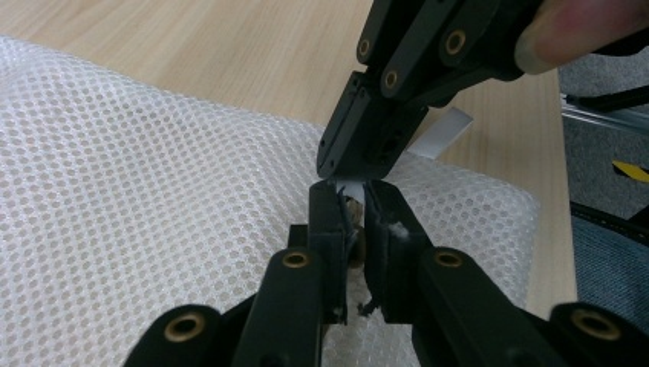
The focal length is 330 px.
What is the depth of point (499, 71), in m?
0.071
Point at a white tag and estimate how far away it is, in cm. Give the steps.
Position in the image: (446, 133)
Endpoints: (421, 155), (464, 112)
Span in the image = sqrt((464 - 421)^2 + (155 - 112)^2) = 61 px
Actual span ≈ 2.5 cm
Depth = focal length * actual span / span in the image = 330 * 2.5 / 61 = 13.5 cm
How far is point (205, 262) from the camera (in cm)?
11.3
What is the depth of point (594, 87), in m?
1.228
